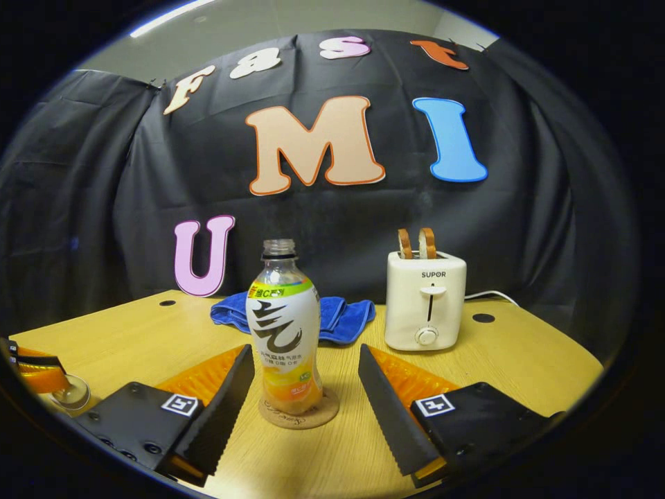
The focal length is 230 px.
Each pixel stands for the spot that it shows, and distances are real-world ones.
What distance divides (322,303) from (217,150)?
62.7cm

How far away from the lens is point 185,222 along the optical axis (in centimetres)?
63.3

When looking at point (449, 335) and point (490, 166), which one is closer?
point (449, 335)

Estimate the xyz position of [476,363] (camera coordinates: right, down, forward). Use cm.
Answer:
(22.9, 19.4, 24.8)

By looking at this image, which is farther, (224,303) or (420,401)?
(224,303)

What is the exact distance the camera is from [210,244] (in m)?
0.637

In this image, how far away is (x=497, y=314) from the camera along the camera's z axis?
0.402 metres

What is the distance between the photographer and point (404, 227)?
0.544 metres

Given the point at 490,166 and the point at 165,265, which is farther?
the point at 165,265

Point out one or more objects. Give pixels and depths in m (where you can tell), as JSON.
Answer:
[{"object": "folded blue towel", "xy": [345, 315], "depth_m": 0.469}, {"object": "white toaster", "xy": [424, 301], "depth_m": 0.299}, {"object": "water bottle", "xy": [284, 332]}, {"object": "lid", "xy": [71, 395]}, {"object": "round cork coaster", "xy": [298, 421], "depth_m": 0.172}]

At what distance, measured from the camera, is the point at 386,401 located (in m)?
0.084

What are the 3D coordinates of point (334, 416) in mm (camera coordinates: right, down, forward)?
(9, 217, 188)

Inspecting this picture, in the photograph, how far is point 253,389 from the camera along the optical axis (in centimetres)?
23.2

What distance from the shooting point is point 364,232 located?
565mm

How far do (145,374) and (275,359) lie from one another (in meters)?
0.295

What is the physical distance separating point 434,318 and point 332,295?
35.0 centimetres

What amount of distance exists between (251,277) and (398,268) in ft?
1.555

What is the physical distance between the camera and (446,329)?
0.959 ft
